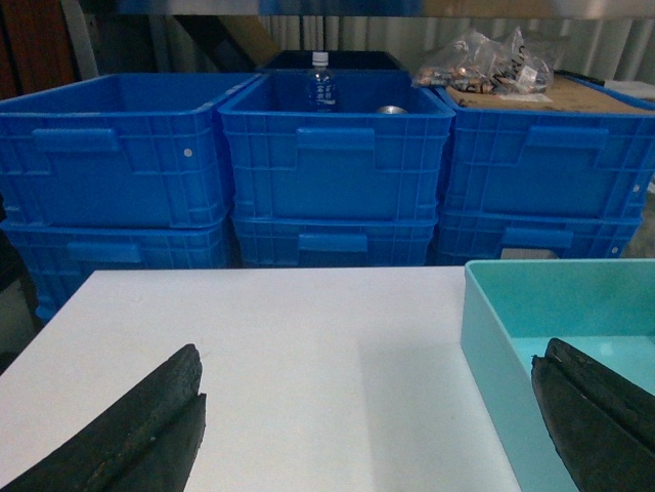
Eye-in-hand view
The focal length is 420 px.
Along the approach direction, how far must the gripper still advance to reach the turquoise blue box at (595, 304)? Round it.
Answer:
That'd be 28 cm.
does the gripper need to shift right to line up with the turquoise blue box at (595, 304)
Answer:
Yes.
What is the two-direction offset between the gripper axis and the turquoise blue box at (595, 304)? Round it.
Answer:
It's 27 cm to the right and 20 cm down in the gripper's frame.
